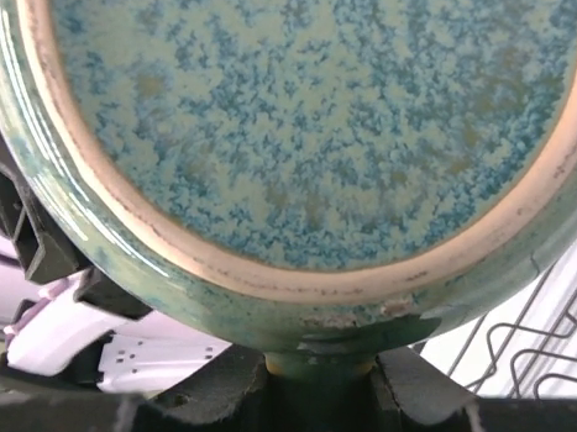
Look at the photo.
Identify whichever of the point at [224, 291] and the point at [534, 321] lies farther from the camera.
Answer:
the point at [534, 321]
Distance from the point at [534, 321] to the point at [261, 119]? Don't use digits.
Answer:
sixteen inches
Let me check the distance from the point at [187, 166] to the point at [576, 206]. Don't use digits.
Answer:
two inches
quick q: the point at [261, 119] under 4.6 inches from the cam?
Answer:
yes
